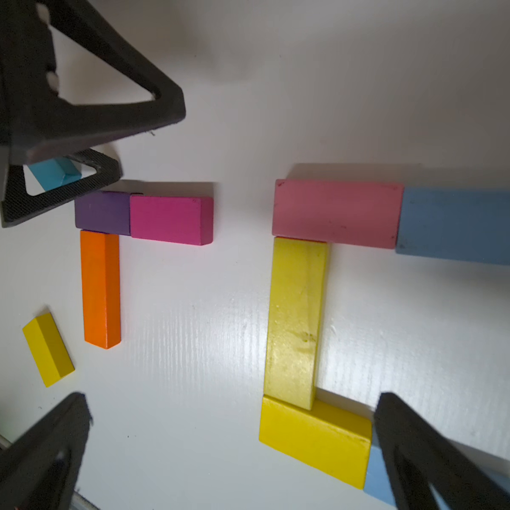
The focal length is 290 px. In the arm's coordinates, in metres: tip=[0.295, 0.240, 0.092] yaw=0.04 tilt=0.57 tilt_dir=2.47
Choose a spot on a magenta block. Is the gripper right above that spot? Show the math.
Magenta block: pixel (166, 218)
Spot straight below the gripper: (283, 336)
Error right in the image: about -0.076 m
Error up in the image: about 0.061 m
Image right, in the arm's axes = (cos(yaw), sin(yaw)) = (cos(0.04), sin(0.04)) = (0.999, 0.040)
Image up, in the arm's axes = (-sin(yaw), cos(yaw)) = (-0.040, 0.999)
Move = error right * image right + error up * image up = -0.076 * (0.999, 0.040) + 0.061 * (-0.040, 0.999) = (-0.078, 0.058) m
Goal = tip + move = (0.295, 0.240) + (-0.078, 0.058) = (0.217, 0.298) m
Length of the move = sqrt((-0.078)^2 + 0.058^2) = 0.097 m
Lined up (within 0.02 m)? 0.097 >= 0.02, so no
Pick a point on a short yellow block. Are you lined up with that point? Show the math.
Short yellow block: pixel (44, 341)
Spot straight below the gripper: (283, 336)
Error right in the image: about -0.221 m
Error up in the image: about -0.043 m
Image right, in the arm's axes = (cos(yaw), sin(yaw)) = (cos(0.04), sin(0.04)) = (0.999, 0.040)
Image up, in the arm's axes = (-sin(yaw), cos(yaw)) = (-0.040, 0.999)
Move = error right * image right + error up * image up = -0.221 * (0.999, 0.040) + (-0.043) * (-0.040, 0.999) = (-0.219, -0.052) m
Goal = tip + move = (0.295, 0.240) + (-0.219, -0.052) = (0.076, 0.188) m
Length of the move = sqrt((-0.219)^2 + (-0.052)^2) = 0.225 m
Lined up (within 0.02 m)? 0.225 >= 0.02, so no
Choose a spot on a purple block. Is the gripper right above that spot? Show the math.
Purple block: pixel (101, 208)
Spot straight below the gripper: (283, 336)
Error right in the image: about -0.135 m
Error up in the image: about 0.068 m
Image right, in the arm's axes = (cos(yaw), sin(yaw)) = (cos(0.04), sin(0.04)) = (0.999, 0.040)
Image up, in the arm's axes = (-sin(yaw), cos(yaw)) = (-0.040, 0.999)
Move = error right * image right + error up * image up = -0.135 * (0.999, 0.040) + 0.068 * (-0.040, 0.999) = (-0.138, 0.063) m
Goal = tip + move = (0.295, 0.240) + (-0.138, 0.063) = (0.157, 0.303) m
Length of the move = sqrt((-0.138)^2 + 0.063^2) = 0.152 m
Lined up (within 0.02 m)? 0.152 >= 0.02, so no
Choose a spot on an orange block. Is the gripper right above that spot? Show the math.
Orange block: pixel (98, 245)
Spot straight below the gripper: (283, 336)
Error right in the image: about -0.142 m
Error up in the image: about 0.042 m
Image right, in the arm's axes = (cos(yaw), sin(yaw)) = (cos(0.04), sin(0.04)) = (0.999, 0.040)
Image up, in the arm's axes = (-sin(yaw), cos(yaw)) = (-0.040, 0.999)
Move = error right * image right + error up * image up = -0.142 * (0.999, 0.040) + 0.042 * (-0.040, 0.999) = (-0.144, 0.036) m
Goal = tip + move = (0.295, 0.240) + (-0.144, 0.036) = (0.151, 0.276) m
Length of the move = sqrt((-0.144)^2 + 0.036^2) = 0.148 m
Lined up (within 0.02 m)? 0.148 >= 0.02, so no
